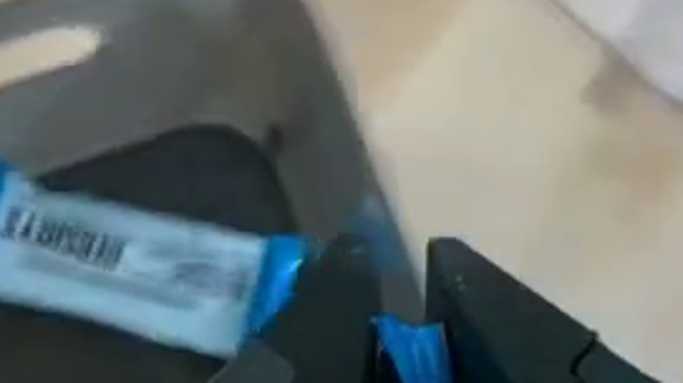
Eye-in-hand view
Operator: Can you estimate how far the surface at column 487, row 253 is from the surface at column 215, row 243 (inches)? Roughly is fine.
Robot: 3 in.
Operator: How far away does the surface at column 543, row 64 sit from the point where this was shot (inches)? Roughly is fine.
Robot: 10 in.
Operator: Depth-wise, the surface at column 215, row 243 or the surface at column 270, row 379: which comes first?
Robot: The surface at column 270, row 379.
